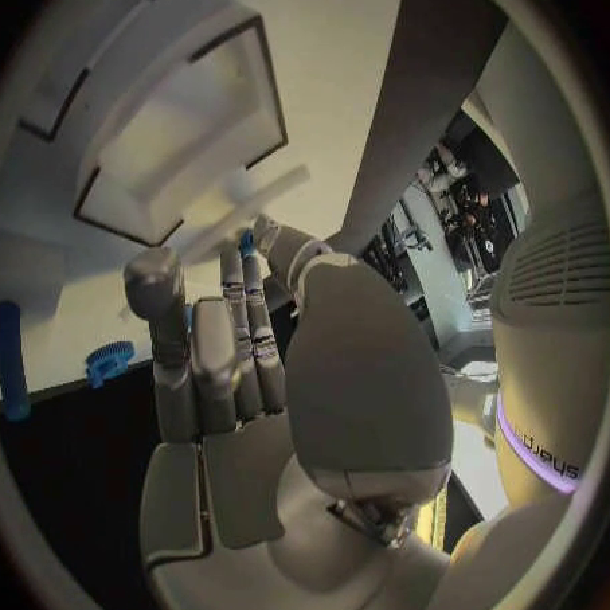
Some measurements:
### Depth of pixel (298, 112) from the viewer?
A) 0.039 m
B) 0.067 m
B

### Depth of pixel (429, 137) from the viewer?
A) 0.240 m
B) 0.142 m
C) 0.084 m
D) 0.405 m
B

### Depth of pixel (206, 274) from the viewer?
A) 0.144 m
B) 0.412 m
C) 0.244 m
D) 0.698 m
A

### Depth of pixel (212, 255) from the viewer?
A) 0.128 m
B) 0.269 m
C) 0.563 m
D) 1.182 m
A

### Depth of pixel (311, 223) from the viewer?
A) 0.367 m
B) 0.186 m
B

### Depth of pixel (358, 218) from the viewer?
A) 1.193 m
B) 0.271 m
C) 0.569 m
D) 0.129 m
B

